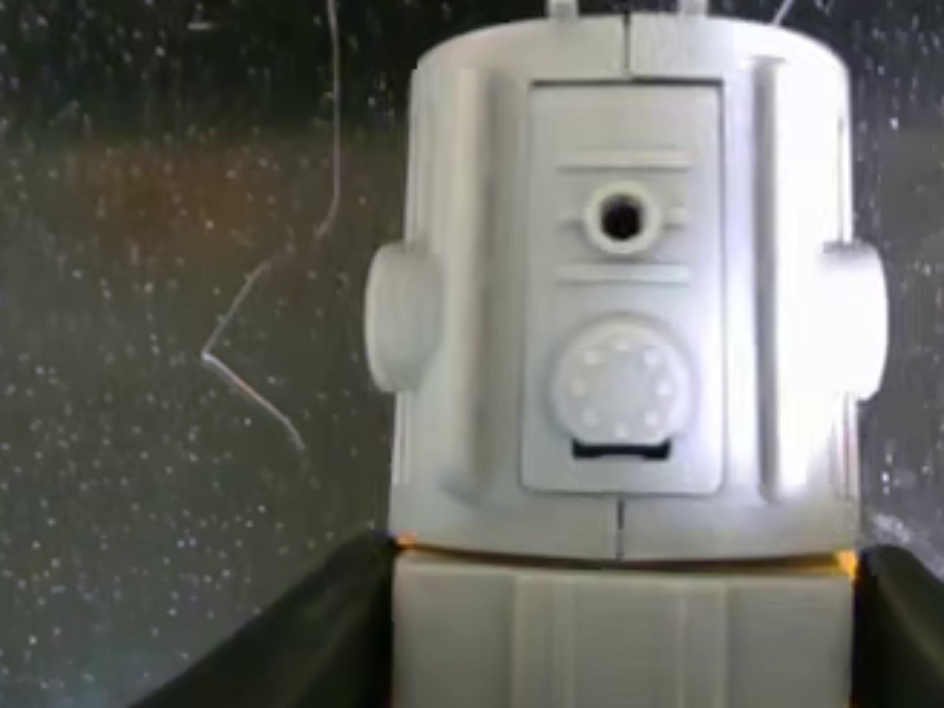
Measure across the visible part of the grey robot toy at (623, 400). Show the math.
Real size ~ 4.1 cm
Edges: (398, 400), (861, 400)
Size in pixels = 861 - 398 = 463 px
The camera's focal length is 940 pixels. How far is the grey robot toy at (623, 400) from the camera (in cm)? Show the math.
Depth = focal length * real size / size in pixels = 940 * 4.1 / 463 = 8.3 cm
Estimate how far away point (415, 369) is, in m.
0.083
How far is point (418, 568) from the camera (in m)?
0.079
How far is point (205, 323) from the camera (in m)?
0.158
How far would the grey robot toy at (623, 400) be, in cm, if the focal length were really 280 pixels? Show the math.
Depth = focal length * real size / size in pixels = 280 * 4.1 / 463 = 2.5 cm
